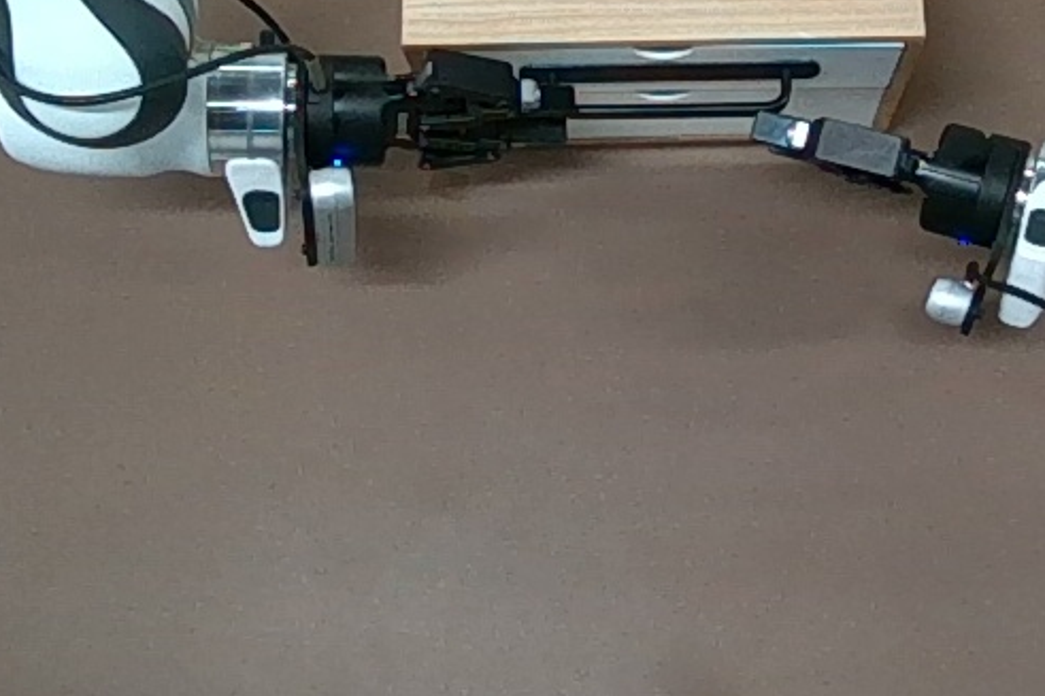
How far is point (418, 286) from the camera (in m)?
1.083
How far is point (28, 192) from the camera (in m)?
1.110
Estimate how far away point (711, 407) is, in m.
1.052
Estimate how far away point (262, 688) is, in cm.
98.9
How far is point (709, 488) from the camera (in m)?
1.032
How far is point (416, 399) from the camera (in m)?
1.055
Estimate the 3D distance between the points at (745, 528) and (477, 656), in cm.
21.4
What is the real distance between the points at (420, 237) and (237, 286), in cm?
14.6
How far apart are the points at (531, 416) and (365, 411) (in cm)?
12.6
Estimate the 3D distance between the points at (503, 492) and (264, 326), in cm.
22.7
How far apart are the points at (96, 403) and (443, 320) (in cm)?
26.7
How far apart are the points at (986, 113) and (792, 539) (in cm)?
37.5
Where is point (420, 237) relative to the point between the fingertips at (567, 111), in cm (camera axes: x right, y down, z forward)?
-12.5, 9.5, 13.6
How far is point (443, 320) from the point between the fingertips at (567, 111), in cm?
21.9
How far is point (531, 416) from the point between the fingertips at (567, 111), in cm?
24.6
